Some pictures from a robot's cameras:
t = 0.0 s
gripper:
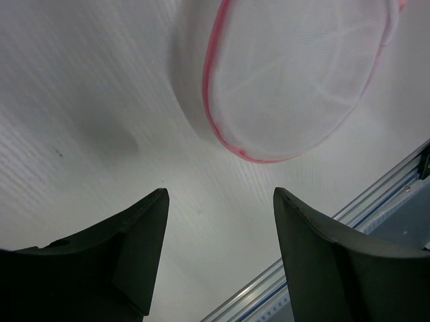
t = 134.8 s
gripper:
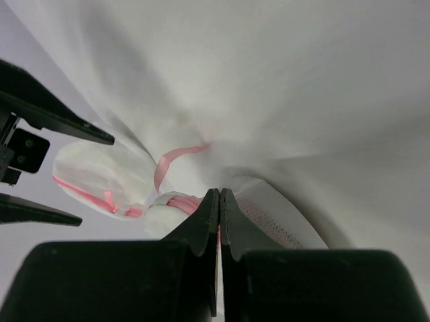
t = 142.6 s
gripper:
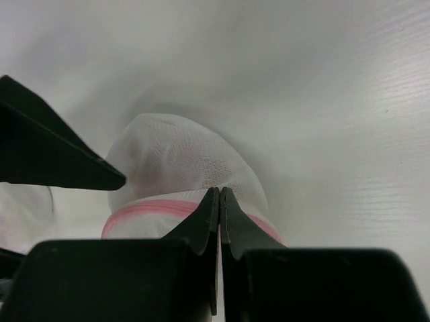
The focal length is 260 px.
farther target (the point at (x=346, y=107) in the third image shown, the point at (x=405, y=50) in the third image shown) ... the point at (x=346, y=107) in the third image shown
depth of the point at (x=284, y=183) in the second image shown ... 18cm
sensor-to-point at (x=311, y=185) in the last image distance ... 22cm
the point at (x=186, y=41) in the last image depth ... 22cm
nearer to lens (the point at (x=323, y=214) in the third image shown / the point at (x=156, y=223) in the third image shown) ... the point at (x=156, y=223) in the third image shown
